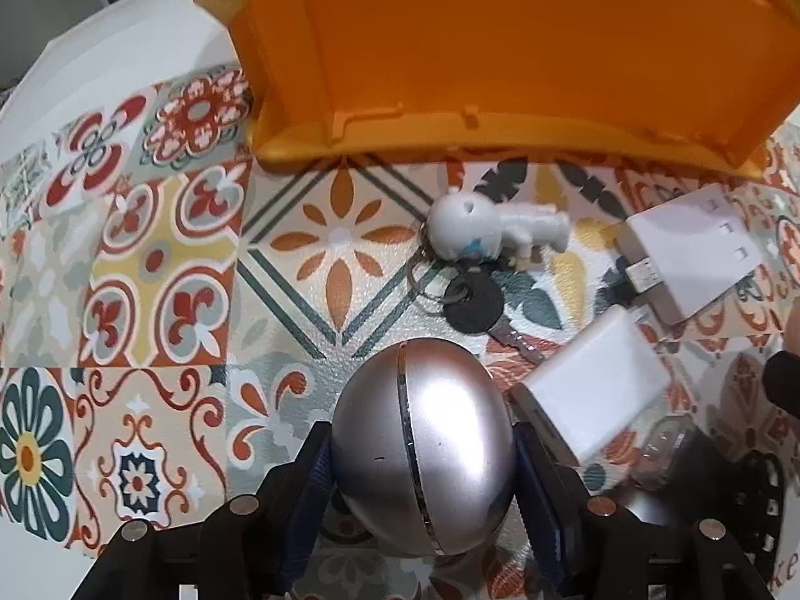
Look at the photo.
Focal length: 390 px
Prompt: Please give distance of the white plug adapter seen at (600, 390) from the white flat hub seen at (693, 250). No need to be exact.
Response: My estimate is 8 cm.

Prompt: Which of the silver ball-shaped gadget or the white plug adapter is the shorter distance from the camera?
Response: It's the silver ball-shaped gadget.

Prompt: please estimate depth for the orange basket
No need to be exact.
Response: I'd say 10 cm.

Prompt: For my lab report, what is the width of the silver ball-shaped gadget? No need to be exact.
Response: I'd say 5 cm.

